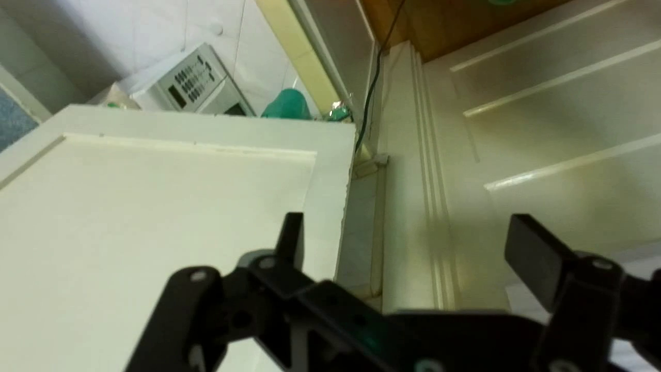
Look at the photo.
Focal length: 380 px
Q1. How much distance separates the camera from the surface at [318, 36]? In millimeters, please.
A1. I'd say 764 millimeters.

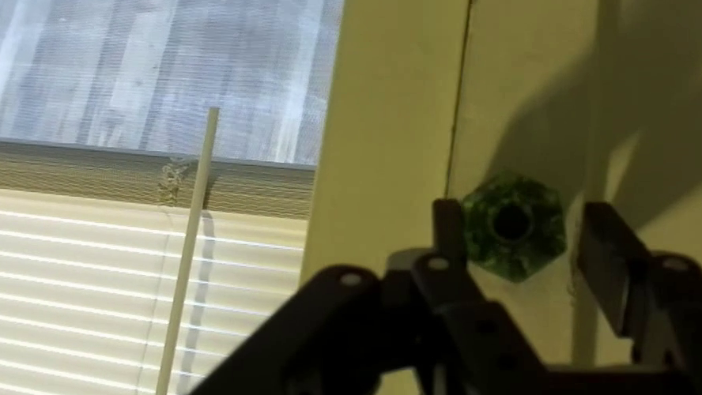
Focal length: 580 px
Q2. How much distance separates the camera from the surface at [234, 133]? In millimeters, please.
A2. I'd say 607 millimeters.

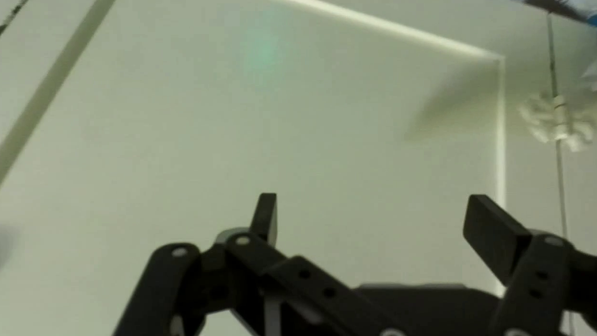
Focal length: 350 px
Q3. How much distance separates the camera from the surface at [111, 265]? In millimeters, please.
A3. I'd say 197 millimeters.

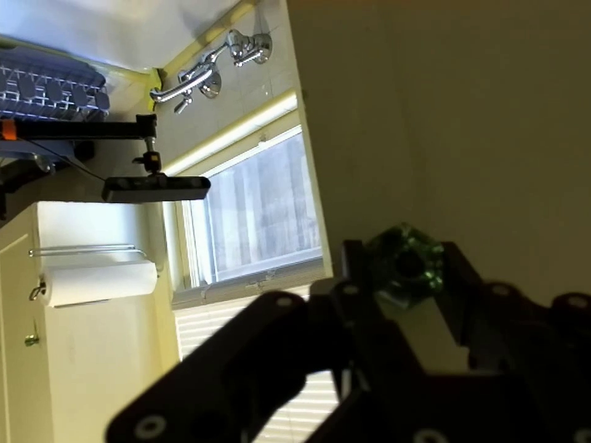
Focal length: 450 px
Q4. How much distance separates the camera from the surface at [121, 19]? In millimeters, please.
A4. I'd say 1186 millimeters.

